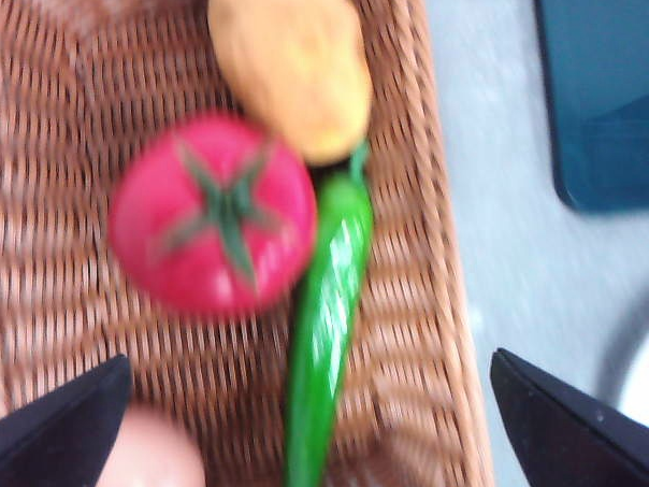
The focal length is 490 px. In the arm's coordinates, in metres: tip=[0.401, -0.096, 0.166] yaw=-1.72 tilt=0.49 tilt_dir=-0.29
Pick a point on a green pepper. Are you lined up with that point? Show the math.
Green pepper: pixel (327, 312)
Going straight down, the gripper lands at: (299, 340)
Offset right in the image ≈ 0.013 m
Offset up in the image ≈ 0.013 m
Image right, in the arm's axes = (cos(yaw), sin(yaw)) = (cos(-1.72), sin(-1.72)) = (-0.149, -0.989)
Image up, in the arm's axes = (-sin(yaw), cos(yaw)) = (0.989, -0.149)
Move = offset right · image right + offset up · image up = 0.013 · (-0.149, -0.989) + 0.013 · (0.989, -0.149) = (0.011, -0.015) m
New position = tip + move = (0.401, -0.096) + (0.011, -0.015) = (0.412, -0.111) m
Distance to move = √(0.011² + (-0.015)²) = 0.019 m
Lined up (within 0.02 m)? 0.019 < 0.02, so yes
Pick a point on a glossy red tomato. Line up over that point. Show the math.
Glossy red tomato: pixel (214, 212)
Going straight down, the gripper lands at: (299, 340)
Offset right in the image ≈ -0.033 m
Offset up in the image ≈ 0.051 m
Image right, in the arm's axes = (cos(yaw), sin(yaw)) = (cos(-1.72), sin(-1.72)) = (-0.149, -0.989)
Image up, in the arm's axes = (-sin(yaw), cos(yaw)) = (0.989, -0.149)
Move = offset right · image right + offset up · image up = -0.033 · (-0.149, -0.989) + 0.051 · (0.989, -0.149) = (0.055, 0.025) m
New position = tip + move = (0.401, -0.096) + (0.055, 0.025) = (0.456, -0.071) m
Distance to move = √(0.055² + 0.025²) = 0.060 m
Lined up already (within 0.02 m)? 0.060 ≥ 0.02, so no
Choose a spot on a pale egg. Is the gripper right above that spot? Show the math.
Pale egg: pixel (149, 462)
Going straight down, the gripper lands at: (299, 340)
Offset right in the image ≈ -0.063 m
Offset up in the image ≈ -0.049 m
Image right, in the arm's axes = (cos(yaw), sin(yaw)) = (cos(-1.72), sin(-1.72)) = (-0.149, -0.989)
Image up, in the arm's axes = (-sin(yaw), cos(yaw)) = (0.989, -0.149)
Move = offset right · image right + offset up · image up = -0.063 · (-0.149, -0.989) + (-0.049) · (0.989, -0.149) = (-0.039, 0.070) m
New position = tip + move = (0.401, -0.096) + (-0.039, 0.070) = (0.362, -0.026) m
Distance to move = √((-0.039)² + 0.070²) = 0.080 m
Lined up (within 0.02 m)? 0.080 ≥ 0.02, so no
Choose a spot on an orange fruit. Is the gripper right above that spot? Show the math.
Orange fruit: pixel (289, 66)
Going straight down, the gripper lands at: (299, 340)
Offset right in the image ≈ -0.005 m
Offset up in the image ≈ 0.113 m
Image right, in the arm's axes = (cos(yaw), sin(yaw)) = (cos(-1.72), sin(-1.72)) = (-0.149, -0.989)
Image up, in the arm's axes = (-sin(yaw), cos(yaw)) = (0.989, -0.149)
Move = offset right · image right + offset up · image up = -0.005 · (-0.149, -0.989) + 0.113 · (0.989, -0.149) = (0.113, -0.012) m
New position = tip + move = (0.401, -0.096) + (0.113, -0.012) = (0.514, -0.108) m
Distance to move = √(0.113² + (-0.012)²) = 0.114 m
Lined up (within 0.02 m)? 0.114 ≥ 0.02, so no
